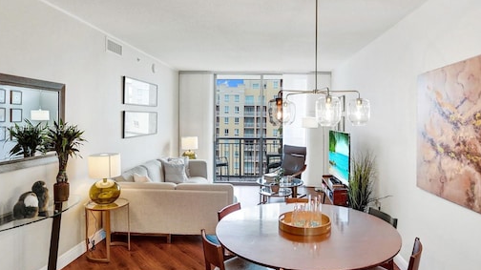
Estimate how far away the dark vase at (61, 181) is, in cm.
282.0
